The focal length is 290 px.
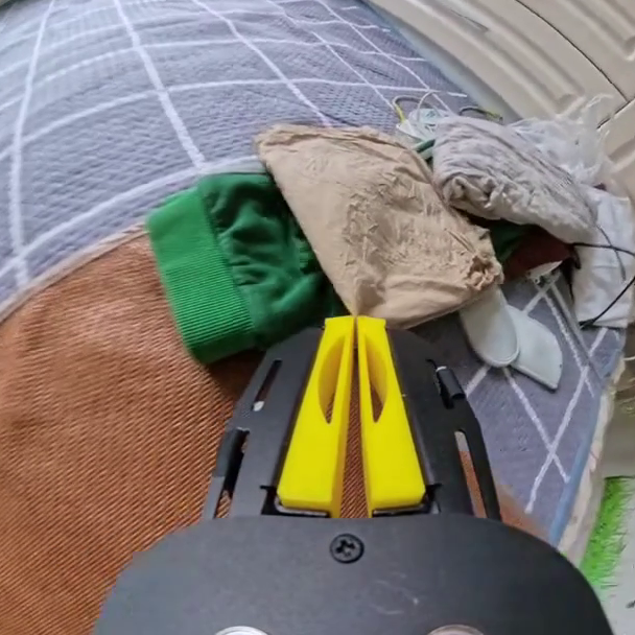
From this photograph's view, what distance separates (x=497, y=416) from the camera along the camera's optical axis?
26.1 centimetres

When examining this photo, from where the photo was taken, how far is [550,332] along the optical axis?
13.34 inches

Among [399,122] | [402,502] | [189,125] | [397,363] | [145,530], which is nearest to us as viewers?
[402,502]

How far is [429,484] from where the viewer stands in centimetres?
5.7

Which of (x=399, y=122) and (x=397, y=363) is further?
(x=399, y=122)

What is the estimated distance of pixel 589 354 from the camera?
1.169 ft

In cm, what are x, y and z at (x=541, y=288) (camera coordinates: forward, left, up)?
(36.3, -34.1, 4.8)

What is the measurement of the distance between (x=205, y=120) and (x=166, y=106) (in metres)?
0.059

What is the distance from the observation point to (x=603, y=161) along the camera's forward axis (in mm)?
365

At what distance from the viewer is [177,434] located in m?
0.178

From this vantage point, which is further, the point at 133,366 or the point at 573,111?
the point at 573,111

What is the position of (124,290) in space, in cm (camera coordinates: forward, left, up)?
(20.0, 14.7, 2.0)

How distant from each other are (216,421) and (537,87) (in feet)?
2.788

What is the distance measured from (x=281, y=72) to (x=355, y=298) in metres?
0.418

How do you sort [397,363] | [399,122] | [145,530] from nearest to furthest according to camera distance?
[397,363] < [145,530] < [399,122]

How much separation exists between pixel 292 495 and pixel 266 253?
0.170 m

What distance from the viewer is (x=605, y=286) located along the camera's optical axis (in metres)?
0.360

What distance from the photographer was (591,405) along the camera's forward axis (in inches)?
12.61

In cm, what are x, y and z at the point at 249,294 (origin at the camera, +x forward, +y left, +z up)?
(18.3, 4.3, 1.5)

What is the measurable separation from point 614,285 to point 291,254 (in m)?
0.584

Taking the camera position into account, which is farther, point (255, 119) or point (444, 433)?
point (255, 119)

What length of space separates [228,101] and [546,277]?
0.525 meters

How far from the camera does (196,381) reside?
0.194 meters
